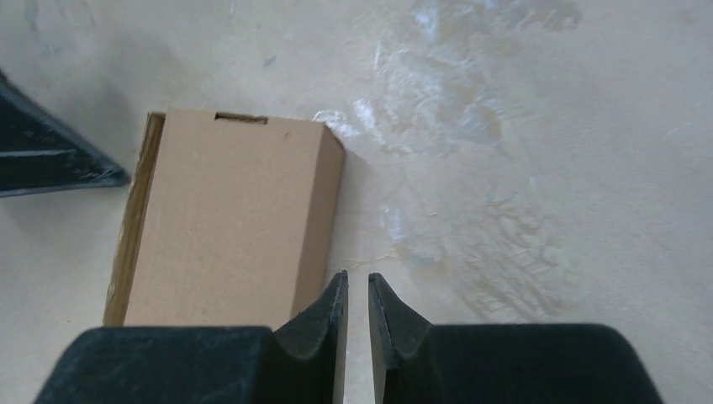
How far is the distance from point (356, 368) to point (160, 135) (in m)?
0.174

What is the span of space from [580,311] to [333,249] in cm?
14.2

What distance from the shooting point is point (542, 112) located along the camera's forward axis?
0.212m

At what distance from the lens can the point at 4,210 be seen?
27.6 centimetres

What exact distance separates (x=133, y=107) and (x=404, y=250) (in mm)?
222

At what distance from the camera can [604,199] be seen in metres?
0.201

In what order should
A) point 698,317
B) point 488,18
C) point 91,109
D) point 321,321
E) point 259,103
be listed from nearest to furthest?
1. point 321,321
2. point 698,317
3. point 488,18
4. point 259,103
5. point 91,109

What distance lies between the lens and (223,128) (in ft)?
0.624

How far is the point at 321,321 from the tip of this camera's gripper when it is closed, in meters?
0.056

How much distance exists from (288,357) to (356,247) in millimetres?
179

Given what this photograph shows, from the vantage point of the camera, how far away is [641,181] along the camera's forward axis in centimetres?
19.8

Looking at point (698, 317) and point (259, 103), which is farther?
point (259, 103)

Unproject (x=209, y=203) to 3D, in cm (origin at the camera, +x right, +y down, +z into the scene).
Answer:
(-7.8, -0.1, 18.6)

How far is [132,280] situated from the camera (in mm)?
194

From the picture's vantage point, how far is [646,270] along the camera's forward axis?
0.192 m

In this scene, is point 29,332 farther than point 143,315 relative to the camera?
Yes

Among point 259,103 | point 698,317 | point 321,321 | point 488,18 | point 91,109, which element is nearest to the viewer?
point 321,321

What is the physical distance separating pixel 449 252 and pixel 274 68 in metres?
0.168

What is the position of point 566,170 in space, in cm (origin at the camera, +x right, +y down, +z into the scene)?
(11.6, -2.0, 20.6)

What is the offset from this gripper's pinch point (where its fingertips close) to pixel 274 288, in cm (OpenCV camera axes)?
(-4.0, 0.4, 2.9)

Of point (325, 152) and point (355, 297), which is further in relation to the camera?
point (355, 297)

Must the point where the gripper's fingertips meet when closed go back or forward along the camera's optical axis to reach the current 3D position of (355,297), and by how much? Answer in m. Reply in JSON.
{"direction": "forward", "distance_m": 0.072}

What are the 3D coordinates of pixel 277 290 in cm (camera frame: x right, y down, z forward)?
(-4.1, 4.1, 17.5)

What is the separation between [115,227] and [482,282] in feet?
0.817

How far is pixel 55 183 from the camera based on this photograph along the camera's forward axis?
0.739 ft

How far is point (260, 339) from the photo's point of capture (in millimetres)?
37

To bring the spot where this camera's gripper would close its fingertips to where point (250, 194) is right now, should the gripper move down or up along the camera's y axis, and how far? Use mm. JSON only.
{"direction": "up", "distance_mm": 41}
